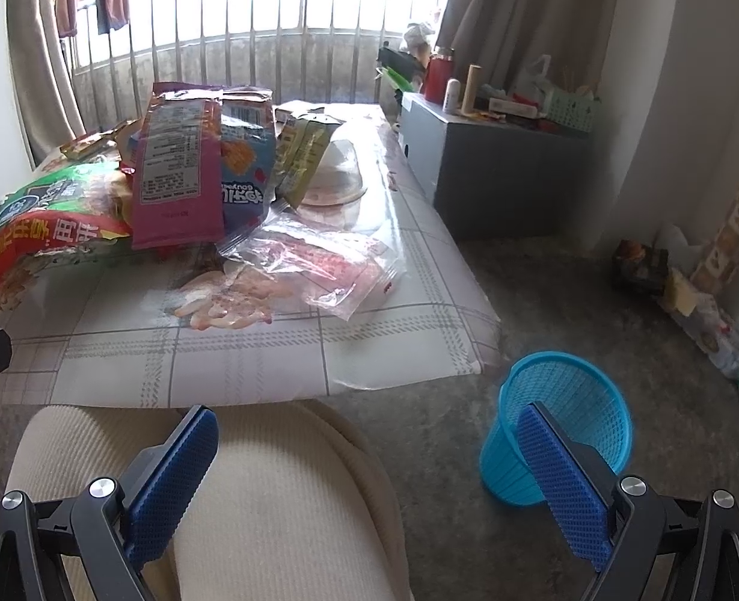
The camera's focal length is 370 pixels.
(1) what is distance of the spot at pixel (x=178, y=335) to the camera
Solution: Its depth is about 0.231 m.
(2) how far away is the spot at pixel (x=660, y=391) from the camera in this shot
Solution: The depth is 0.777 m.
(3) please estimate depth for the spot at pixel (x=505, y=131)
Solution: Roughly 0.925 m from the viewpoint.
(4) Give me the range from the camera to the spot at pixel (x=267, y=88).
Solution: Roughly 1.856 m.
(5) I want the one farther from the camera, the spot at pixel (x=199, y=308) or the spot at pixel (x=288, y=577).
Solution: That's the spot at pixel (x=199, y=308).
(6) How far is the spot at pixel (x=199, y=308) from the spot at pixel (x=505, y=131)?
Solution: Somewhere around 0.975 m.
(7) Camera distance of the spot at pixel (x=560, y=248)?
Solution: Roughly 1.219 m.
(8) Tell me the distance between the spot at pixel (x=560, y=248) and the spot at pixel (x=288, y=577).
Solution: That's roughly 1.346 m.
